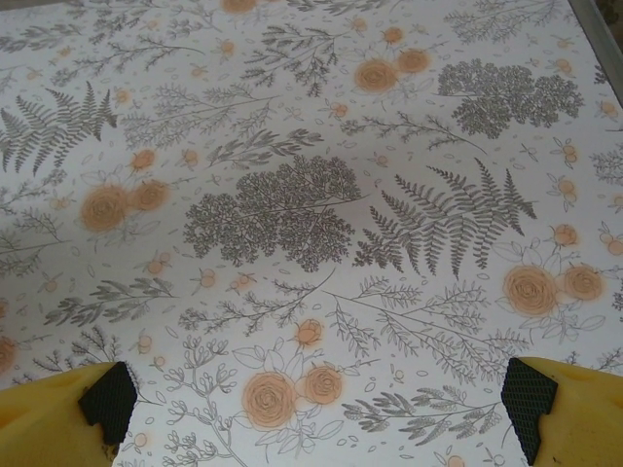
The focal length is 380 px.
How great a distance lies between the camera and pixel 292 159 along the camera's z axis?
34.5 centimetres

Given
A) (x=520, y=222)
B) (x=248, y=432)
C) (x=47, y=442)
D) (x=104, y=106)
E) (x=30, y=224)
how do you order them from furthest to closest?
(x=104, y=106) → (x=30, y=224) → (x=520, y=222) → (x=248, y=432) → (x=47, y=442)

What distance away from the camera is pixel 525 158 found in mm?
333

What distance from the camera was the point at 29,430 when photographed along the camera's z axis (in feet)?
0.204

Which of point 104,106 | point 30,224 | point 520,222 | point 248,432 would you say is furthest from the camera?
point 104,106

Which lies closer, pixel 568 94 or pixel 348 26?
pixel 568 94

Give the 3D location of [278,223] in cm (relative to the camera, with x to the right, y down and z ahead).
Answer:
(-3.0, -0.8, 32.5)

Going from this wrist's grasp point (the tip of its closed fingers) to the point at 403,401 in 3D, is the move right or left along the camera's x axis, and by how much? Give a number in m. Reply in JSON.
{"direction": "right", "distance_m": 0.063}

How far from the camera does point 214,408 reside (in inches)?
10.98

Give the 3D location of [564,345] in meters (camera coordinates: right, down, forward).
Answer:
(0.186, 0.084, 0.280)

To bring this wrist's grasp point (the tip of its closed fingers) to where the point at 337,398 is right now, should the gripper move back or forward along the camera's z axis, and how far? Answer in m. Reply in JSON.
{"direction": "forward", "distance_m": 0.183}

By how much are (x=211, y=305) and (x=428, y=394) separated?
0.178m

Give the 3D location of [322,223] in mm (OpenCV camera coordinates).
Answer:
(7, -8, 323)

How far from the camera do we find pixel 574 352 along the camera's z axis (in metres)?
0.278

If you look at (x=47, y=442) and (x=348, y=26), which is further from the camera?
(x=348, y=26)

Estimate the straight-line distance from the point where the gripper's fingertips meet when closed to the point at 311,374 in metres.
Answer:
0.202

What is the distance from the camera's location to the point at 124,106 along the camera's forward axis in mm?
376

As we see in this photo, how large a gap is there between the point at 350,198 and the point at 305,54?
167 mm

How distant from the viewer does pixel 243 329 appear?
0.297 m

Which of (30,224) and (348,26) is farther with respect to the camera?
(348,26)

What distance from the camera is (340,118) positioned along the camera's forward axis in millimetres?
357

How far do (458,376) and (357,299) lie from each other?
9.2 centimetres

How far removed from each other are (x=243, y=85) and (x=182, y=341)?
24.8 cm

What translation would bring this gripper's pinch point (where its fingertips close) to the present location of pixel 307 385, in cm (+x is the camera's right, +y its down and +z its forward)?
(-0.7, 7.7, 18.7)

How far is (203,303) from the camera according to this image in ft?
1.002

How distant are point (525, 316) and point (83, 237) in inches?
14.60

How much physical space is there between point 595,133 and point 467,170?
0.403 feet
